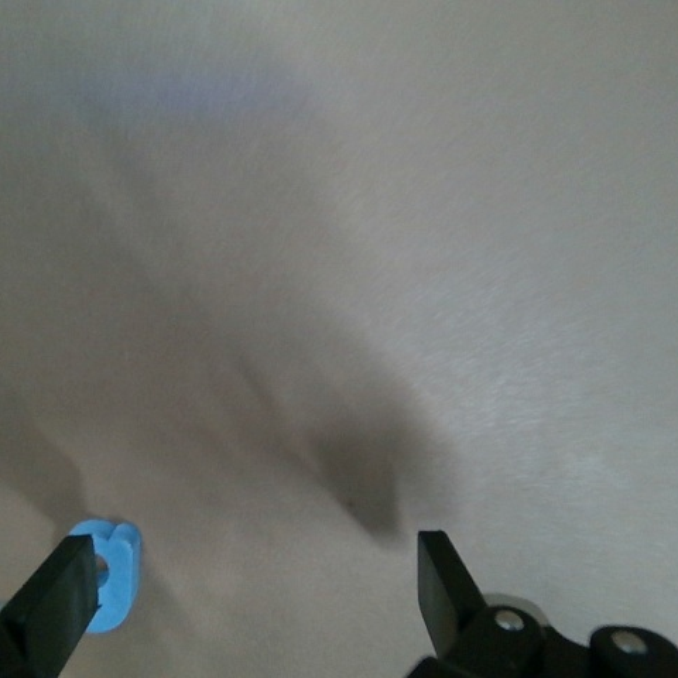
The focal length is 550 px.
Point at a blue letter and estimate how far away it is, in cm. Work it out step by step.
Pixel: (116, 574)
Edges: (102, 519), (120, 624)
Apparent size = sqrt((120 - 102)^2 + (624 - 519)^2) = 107 px
True size ≈ 3.1 cm
Depth = focal length * true size / apparent size = 550 * 3.1 / 107 = 15.9 cm
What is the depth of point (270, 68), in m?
0.14
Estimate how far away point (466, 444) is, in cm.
15.7
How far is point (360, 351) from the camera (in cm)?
15.2
